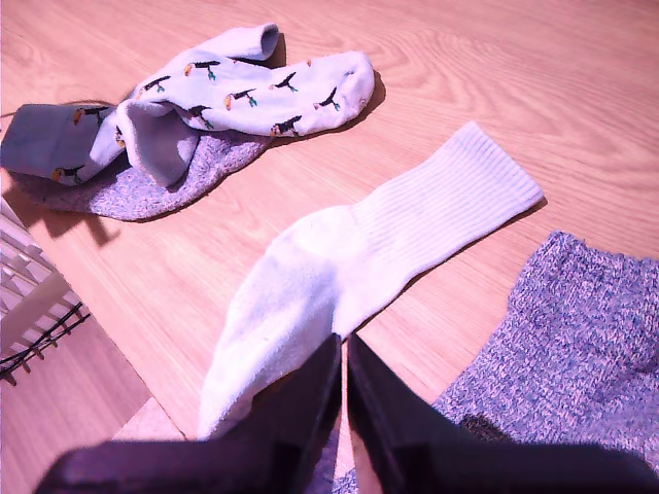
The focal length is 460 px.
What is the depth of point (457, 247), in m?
0.265
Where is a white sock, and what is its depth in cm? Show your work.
Location: (344, 261)
Opposite edges: (212, 362), (501, 149)
Size in the image = √((501 − 212)² + (362 − 149)²) = 359 px
True size ≈ 20.4 cm
Distance from the camera = focal length × true size ÷ size in the image = 460 × 20.4 ÷ 359 = 26.1 cm
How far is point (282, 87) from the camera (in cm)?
35.2
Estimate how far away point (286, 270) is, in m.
0.267
